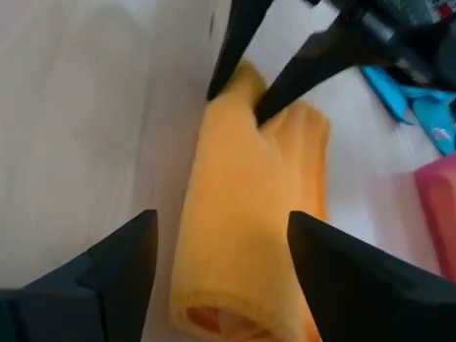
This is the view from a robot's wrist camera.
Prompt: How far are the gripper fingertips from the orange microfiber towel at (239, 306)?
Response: Looks like 2.8 cm.

